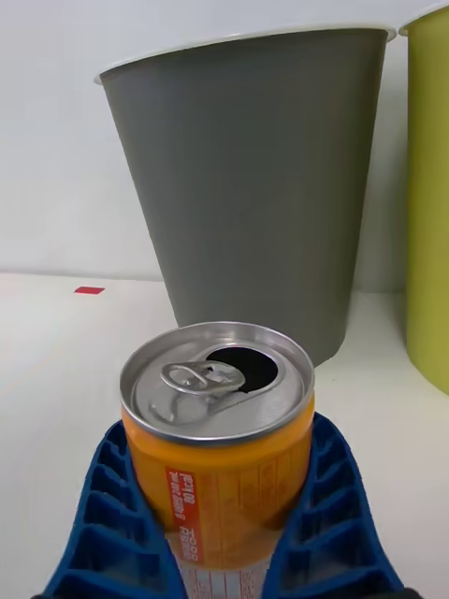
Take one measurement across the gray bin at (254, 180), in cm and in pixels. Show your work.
Real size ≈ 16.7 cm
Opposite edges: (128, 162), (363, 198)
Size in pixels = √((363 − 128)² + (198 − 162)²) = 238 px
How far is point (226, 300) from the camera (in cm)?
26.4
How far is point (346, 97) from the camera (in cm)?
20.6
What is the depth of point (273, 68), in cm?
18.3
